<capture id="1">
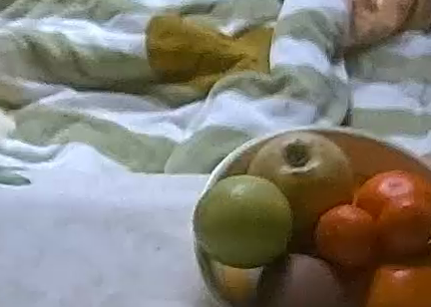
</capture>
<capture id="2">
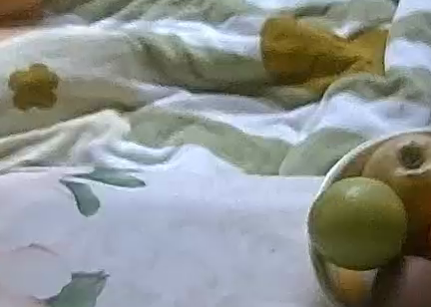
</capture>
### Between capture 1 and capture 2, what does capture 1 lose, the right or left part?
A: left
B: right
A

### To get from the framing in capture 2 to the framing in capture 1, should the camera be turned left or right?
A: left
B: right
B

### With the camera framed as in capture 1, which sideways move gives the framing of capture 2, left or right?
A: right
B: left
B

